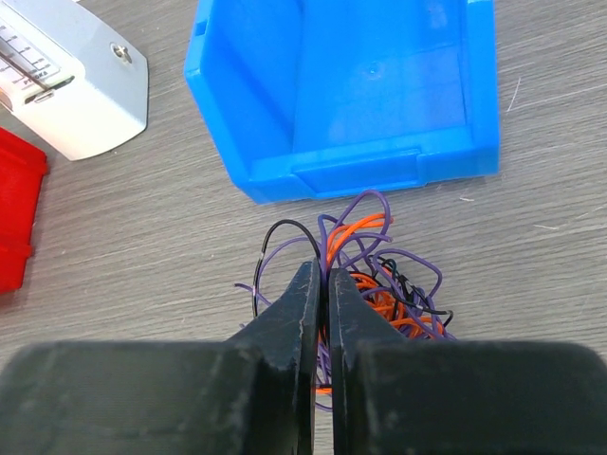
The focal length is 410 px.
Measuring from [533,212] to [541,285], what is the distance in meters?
0.043

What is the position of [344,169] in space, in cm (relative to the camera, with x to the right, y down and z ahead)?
(2.4, -3.3, 23.3)

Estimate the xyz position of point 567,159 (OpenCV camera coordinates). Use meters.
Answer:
(0.157, -0.040, 0.231)

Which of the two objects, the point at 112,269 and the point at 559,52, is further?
the point at 112,269

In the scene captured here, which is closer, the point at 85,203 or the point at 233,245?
the point at 233,245

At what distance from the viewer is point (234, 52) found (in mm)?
247

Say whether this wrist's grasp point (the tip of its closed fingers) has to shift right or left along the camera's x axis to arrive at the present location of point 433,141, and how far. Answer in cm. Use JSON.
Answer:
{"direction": "right", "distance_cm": 6.0}

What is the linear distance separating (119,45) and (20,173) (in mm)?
152

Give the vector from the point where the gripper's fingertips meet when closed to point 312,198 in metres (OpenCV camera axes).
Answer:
(-0.001, -0.036, 0.116)

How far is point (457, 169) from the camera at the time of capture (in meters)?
0.219

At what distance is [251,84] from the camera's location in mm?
262

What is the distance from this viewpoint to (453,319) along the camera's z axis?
8.85 inches

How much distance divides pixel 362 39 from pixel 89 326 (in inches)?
12.31

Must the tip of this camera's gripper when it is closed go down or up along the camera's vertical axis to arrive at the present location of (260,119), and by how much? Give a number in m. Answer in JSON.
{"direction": "up", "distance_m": 0.087}

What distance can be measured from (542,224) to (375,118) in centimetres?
13.3

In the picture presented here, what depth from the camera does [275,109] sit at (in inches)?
11.41

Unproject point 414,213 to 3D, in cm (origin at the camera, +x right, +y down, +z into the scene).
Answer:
(7.1, -0.9, 25.7)

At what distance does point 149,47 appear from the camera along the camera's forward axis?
442mm

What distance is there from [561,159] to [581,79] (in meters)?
0.059

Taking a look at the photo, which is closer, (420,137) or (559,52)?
(420,137)

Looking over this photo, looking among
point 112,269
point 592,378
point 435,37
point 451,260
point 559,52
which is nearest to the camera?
point 592,378

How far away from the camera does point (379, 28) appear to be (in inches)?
12.72

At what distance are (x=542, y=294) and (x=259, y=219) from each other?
190 mm

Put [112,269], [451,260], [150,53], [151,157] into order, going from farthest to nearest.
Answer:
[150,53] > [151,157] > [112,269] > [451,260]

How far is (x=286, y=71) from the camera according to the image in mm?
317

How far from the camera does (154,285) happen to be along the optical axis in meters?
0.319

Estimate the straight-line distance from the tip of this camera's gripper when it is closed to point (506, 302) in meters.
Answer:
0.126
